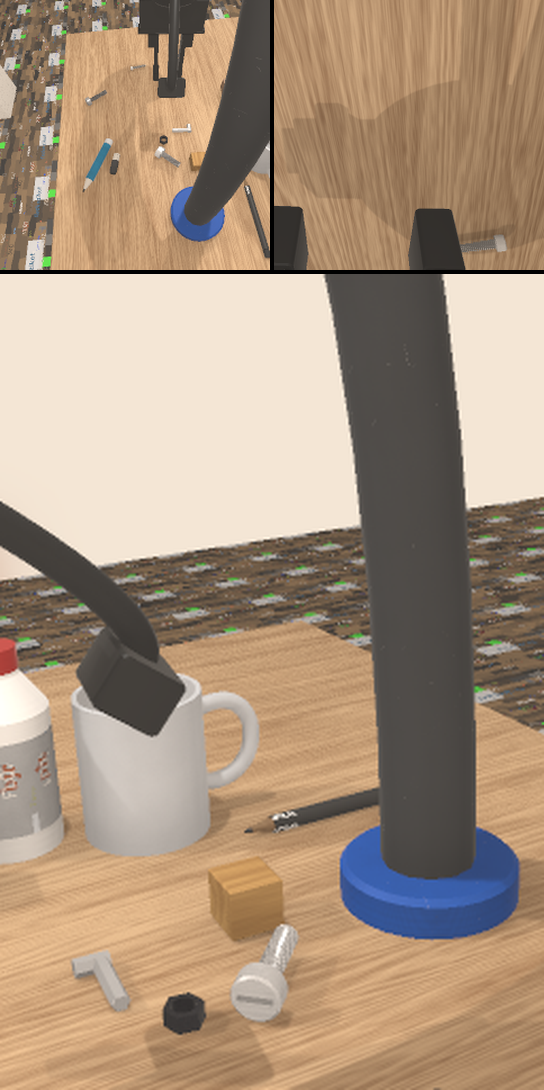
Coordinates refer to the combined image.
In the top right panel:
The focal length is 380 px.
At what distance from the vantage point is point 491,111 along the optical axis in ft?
0.579

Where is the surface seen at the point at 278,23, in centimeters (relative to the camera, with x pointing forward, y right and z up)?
(14.2, -5.1, 4.4)

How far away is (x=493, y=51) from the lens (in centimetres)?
15.9

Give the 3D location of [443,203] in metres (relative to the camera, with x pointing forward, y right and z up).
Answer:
(0.210, 0.019, -0.037)

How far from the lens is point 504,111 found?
17.7cm

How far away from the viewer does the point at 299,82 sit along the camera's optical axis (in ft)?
0.518

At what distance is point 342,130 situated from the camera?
6.90 inches

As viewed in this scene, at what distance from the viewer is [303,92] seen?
161 millimetres

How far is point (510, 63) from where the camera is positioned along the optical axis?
16.3 centimetres

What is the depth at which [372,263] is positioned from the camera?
0.239 metres

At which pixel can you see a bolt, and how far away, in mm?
(486, 244), 225 mm
